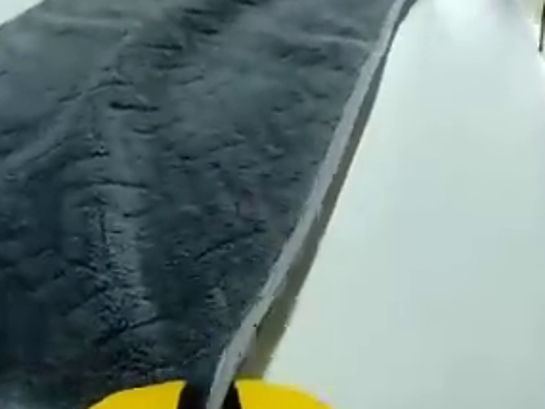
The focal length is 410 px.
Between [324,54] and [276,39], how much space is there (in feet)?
0.118

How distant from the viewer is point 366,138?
0.205 m

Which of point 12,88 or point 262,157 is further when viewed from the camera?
point 12,88

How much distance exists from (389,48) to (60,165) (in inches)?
8.94

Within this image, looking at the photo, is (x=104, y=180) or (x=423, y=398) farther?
(x=104, y=180)

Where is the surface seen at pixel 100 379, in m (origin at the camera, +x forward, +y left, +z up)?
(0.121, 0.057, -0.061)

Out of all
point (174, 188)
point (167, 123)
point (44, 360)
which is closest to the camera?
point (44, 360)

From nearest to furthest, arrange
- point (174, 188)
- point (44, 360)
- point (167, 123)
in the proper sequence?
point (44, 360), point (174, 188), point (167, 123)

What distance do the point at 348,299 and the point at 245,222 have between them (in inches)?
2.06

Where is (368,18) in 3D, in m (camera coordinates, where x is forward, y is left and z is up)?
(0.288, -0.079, 0.144)

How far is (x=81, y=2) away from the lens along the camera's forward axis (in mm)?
290

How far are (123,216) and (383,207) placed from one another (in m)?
0.114

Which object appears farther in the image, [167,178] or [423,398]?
[167,178]

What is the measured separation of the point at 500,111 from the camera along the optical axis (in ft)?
0.759

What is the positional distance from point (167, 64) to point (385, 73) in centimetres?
13.8

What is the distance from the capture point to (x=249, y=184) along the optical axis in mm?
180

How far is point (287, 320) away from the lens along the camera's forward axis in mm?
143

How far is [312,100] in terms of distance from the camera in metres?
0.219

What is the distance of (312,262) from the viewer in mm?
159

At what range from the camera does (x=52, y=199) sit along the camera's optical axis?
0.166m

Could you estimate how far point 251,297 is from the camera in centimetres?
14.7

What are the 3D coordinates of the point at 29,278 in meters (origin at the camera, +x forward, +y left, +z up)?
(0.142, 0.098, -0.031)

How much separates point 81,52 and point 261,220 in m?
0.182
